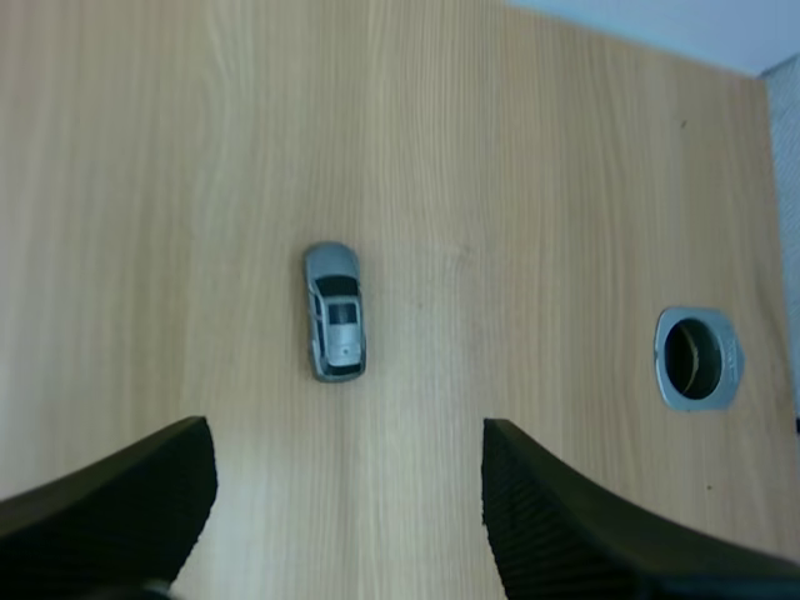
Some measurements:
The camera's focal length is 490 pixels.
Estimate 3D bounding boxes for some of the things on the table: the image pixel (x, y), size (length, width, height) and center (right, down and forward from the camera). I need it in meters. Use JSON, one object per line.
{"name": "silver toy car", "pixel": [338, 339], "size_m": [0.065, 0.025, 0.022], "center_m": [-0.033, 0.006, 0.237]}

